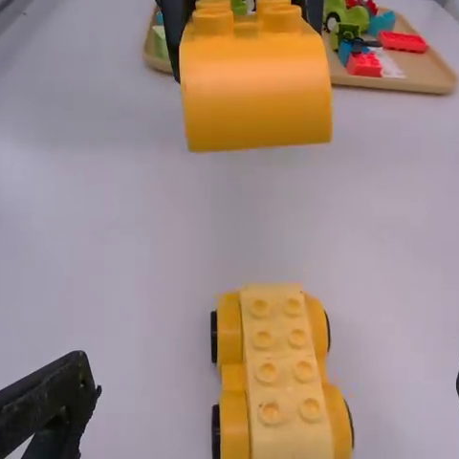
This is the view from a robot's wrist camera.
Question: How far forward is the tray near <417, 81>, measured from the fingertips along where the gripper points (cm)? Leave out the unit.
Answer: 40.5

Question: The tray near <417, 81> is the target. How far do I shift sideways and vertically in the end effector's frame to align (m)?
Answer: right: 0.167 / up: 0.042

